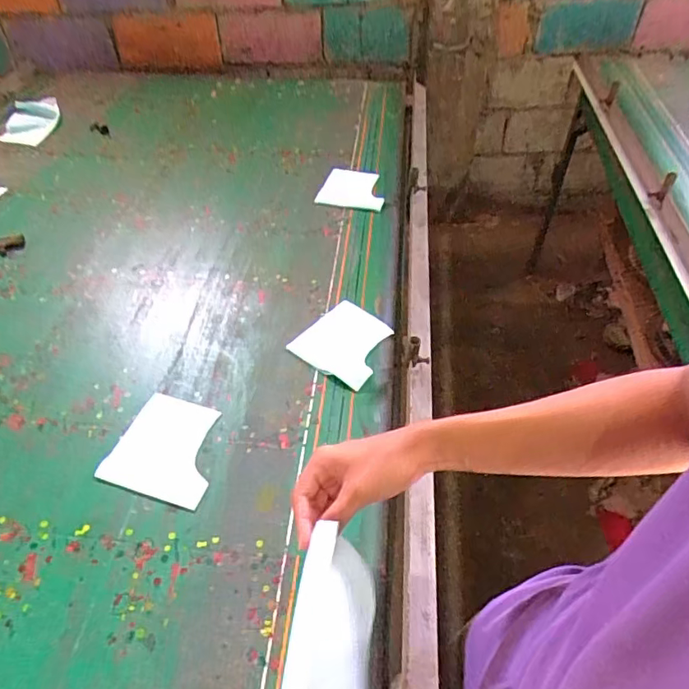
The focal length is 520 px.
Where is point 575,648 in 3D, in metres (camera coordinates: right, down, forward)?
(0.147, 0.193, 0.332)

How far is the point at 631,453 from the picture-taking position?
46.4 centimetres

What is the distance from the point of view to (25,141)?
161.2cm

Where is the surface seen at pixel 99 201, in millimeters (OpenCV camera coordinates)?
(-601, -351, 1282)

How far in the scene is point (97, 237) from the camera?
1169 millimetres

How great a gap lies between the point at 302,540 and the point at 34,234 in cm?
105.6

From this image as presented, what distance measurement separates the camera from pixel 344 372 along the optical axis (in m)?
0.862

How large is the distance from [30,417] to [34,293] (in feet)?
1.068

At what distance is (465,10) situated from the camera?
2187 millimetres

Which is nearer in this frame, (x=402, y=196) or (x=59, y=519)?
(x=59, y=519)

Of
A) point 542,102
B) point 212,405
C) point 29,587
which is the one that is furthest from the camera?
point 542,102

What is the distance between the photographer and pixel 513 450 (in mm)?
490

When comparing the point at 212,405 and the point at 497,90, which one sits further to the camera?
the point at 497,90

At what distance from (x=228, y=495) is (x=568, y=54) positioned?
2526 millimetres

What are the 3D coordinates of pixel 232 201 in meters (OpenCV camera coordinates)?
(-0.268, -0.343, 1.251)

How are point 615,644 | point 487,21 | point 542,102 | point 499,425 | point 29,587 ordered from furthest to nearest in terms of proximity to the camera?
point 542,102
point 487,21
point 29,587
point 499,425
point 615,644

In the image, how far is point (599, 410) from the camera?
1.544 ft

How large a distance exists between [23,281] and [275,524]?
30.11 inches

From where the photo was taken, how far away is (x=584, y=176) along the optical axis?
2505mm

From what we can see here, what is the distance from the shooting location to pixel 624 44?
228.9cm

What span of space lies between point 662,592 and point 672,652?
0.028 meters

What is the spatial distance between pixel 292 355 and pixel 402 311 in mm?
257

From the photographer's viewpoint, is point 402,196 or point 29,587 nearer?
point 29,587
